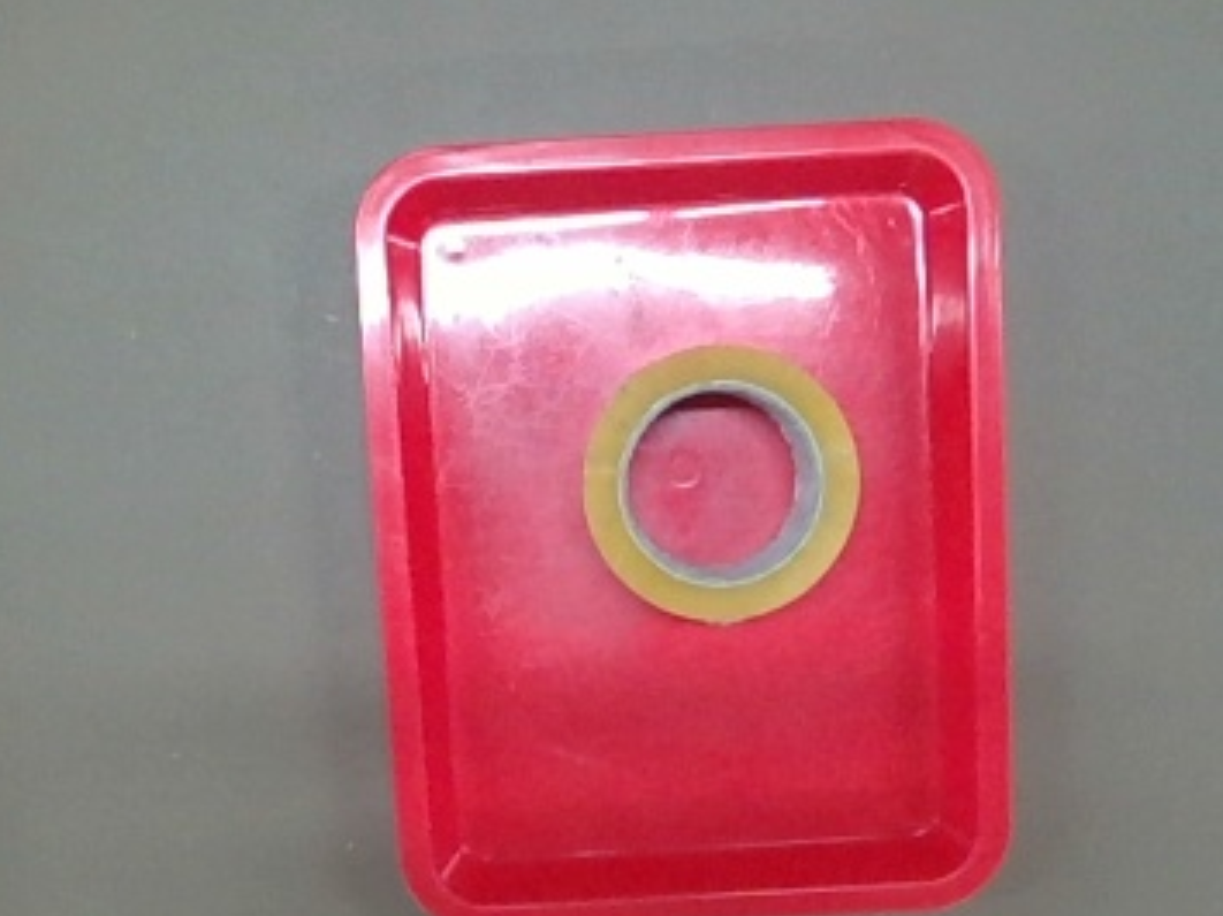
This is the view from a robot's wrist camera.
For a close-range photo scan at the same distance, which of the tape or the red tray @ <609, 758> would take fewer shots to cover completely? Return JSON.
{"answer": "the tape"}
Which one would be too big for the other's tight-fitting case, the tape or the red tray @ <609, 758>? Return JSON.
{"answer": "the red tray"}
